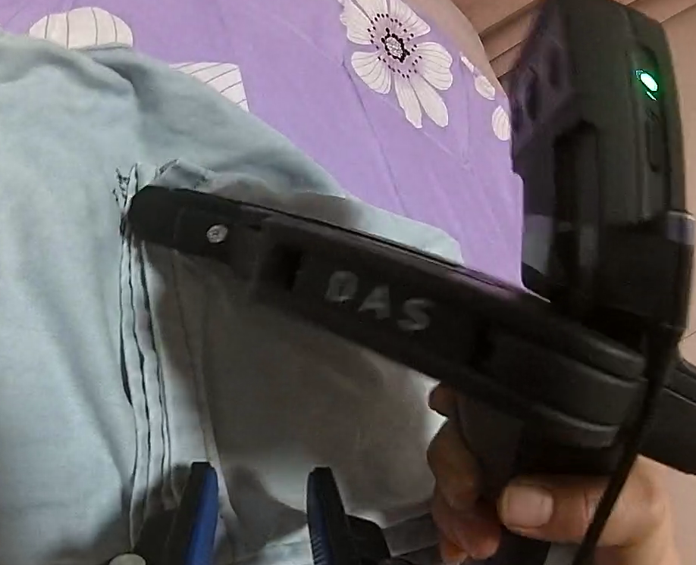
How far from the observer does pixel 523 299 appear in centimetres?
8.3

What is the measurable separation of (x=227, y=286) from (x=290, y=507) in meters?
0.07

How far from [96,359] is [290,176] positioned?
0.11 metres

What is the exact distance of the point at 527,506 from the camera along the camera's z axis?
8.7 centimetres

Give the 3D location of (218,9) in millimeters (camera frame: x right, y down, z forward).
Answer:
(-81, -201, 284)

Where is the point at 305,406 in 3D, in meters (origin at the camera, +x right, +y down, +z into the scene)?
(-0.013, 0.039, 0.143)

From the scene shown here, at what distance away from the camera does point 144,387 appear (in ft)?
0.38

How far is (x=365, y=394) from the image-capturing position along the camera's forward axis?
0.510ft

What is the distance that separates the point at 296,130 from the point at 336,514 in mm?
228

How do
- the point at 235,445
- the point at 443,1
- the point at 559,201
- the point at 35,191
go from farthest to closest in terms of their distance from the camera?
the point at 443,1 → the point at 235,445 → the point at 35,191 → the point at 559,201

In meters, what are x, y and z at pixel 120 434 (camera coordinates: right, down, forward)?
(-0.057, 0.037, 0.103)

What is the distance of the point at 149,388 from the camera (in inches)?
4.55

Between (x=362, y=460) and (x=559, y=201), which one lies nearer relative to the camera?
(x=559, y=201)

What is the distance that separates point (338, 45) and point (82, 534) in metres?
0.45

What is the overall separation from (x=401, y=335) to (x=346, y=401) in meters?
0.07

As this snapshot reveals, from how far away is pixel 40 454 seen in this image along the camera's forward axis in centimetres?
8.3

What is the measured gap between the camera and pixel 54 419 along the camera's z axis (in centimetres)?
9.0

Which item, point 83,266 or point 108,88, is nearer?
point 83,266

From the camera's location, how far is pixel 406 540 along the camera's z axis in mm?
154

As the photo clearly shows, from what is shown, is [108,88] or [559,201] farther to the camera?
[108,88]

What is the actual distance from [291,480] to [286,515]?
11 mm

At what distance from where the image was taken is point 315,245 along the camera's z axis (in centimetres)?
10.1

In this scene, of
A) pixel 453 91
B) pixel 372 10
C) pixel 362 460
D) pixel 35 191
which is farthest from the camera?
pixel 453 91
